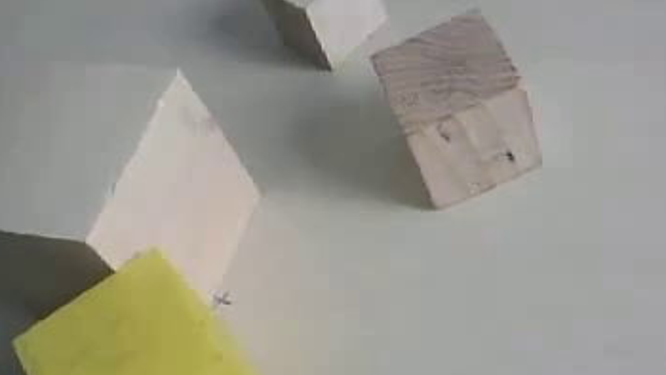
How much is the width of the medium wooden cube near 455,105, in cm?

4.9 centimeters

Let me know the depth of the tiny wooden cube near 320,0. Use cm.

42.5 centimeters

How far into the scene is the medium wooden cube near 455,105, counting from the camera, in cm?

35.2 centimeters

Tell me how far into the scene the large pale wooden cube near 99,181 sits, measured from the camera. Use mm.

329 millimeters

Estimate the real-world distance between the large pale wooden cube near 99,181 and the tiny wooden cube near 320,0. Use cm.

14.9 centimeters

